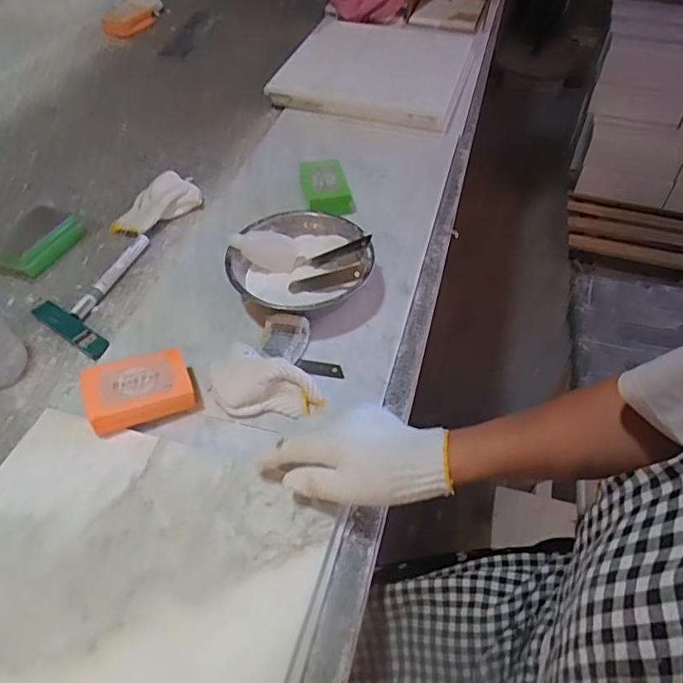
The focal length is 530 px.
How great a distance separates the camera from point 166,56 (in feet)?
3.581

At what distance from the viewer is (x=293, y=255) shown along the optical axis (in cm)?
64.0

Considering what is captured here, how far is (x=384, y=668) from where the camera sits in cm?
47.9

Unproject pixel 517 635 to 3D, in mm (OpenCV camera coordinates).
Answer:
(143, 238, 415)

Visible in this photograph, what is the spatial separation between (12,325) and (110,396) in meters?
0.214

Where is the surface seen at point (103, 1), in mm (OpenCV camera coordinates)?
(-507, -730, 1182)

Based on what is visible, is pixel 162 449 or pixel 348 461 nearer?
pixel 348 461

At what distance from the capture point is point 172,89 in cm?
101.1

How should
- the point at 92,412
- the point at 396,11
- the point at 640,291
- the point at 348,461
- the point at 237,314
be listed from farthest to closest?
1. the point at 396,11
2. the point at 640,291
3. the point at 237,314
4. the point at 92,412
5. the point at 348,461

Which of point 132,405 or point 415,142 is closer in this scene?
point 132,405

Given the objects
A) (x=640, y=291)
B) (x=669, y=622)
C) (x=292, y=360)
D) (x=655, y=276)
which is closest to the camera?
(x=669, y=622)

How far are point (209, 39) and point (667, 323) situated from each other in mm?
1034

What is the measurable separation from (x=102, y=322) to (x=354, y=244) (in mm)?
303

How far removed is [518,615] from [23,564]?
1.304 feet

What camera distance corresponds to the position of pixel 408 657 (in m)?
0.471

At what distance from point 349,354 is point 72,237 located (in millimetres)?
396

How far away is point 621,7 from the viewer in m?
1.887

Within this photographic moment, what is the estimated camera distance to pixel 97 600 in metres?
0.410

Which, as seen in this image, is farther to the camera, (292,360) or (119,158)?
(119,158)

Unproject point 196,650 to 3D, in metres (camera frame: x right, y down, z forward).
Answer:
(-0.104, 0.224, 0.387)

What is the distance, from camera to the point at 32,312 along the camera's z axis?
24.98 inches

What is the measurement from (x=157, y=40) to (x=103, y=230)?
0.610 meters

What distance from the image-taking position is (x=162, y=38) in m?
1.124
